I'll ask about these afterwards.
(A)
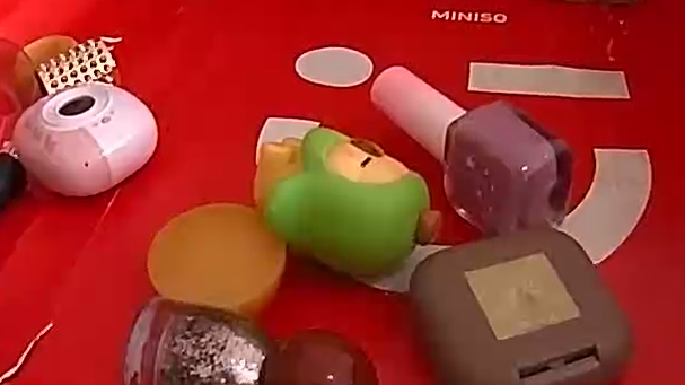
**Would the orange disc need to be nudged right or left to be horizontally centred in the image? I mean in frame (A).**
right

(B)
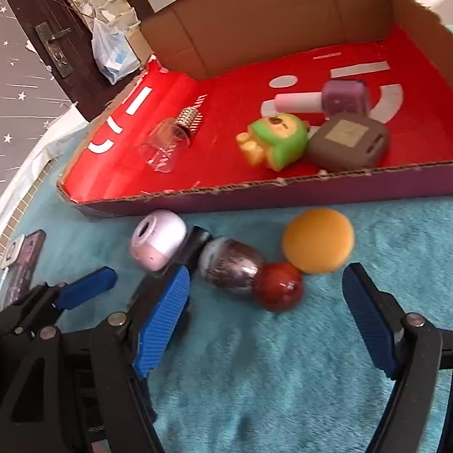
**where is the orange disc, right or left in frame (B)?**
right

